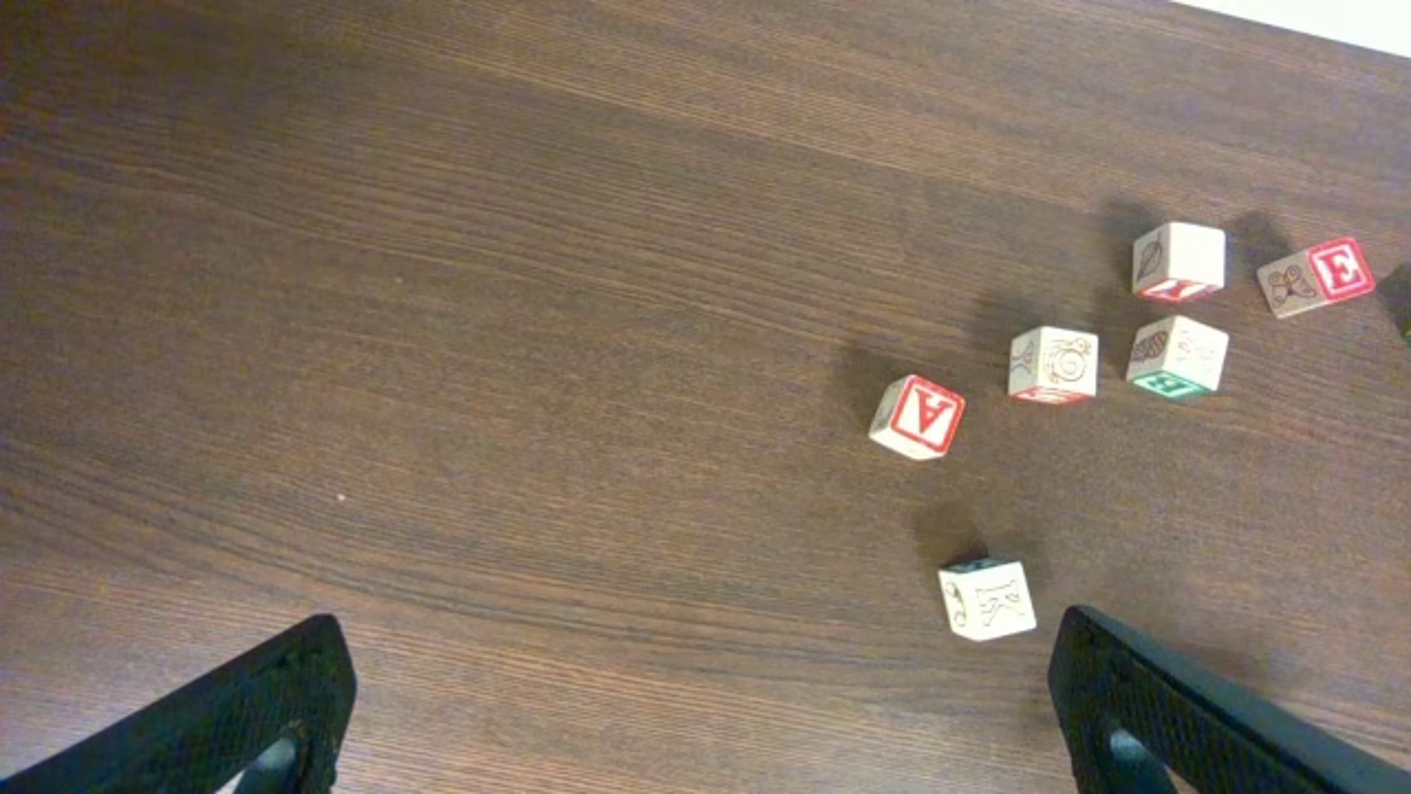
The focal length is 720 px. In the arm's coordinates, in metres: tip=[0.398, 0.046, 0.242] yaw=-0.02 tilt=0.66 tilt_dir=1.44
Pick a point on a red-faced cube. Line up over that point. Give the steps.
Red-faced cube: pixel (918, 411)
Spot straight below the gripper: (657, 573)
Offset right in the image ≈ 0.119 m
Offset up in the image ≈ 0.076 m
Image right, in the arm's axes = (cos(yaw), sin(yaw)) = (cos(-0.02), sin(-0.02)) = (1.000, -0.020)
Image up, in the arm's axes = (-sin(yaw), cos(yaw)) = (0.020, 1.000)
Move = offset right × image right + offset up × image up = 0.119 × (1.000, -0.020) + 0.076 × (0.020, 1.000) = (0.121, 0.074) m
Target = tip + move = (0.398, 0.046) + (0.121, 0.074) = (0.519, 0.120) m
Distance to move = √(0.121² + 0.074²) = 0.142 m
Already lined up (within 0.02 m)? 0.142 ≥ 0.02, so no
